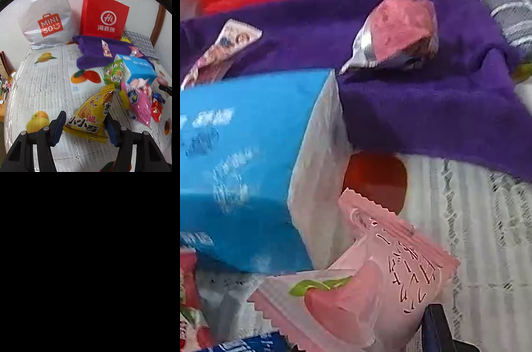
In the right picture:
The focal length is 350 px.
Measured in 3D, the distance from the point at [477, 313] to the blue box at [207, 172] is 12 cm.
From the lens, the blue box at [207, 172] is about 13 cm away.
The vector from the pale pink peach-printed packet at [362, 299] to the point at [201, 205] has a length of 7 cm.
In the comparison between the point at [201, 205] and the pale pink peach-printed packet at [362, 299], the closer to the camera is the pale pink peach-printed packet at [362, 299].
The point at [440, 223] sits 17 cm from the camera.
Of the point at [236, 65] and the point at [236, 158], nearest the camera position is the point at [236, 158].
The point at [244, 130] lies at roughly 14 cm from the camera.
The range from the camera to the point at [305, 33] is 34 cm.
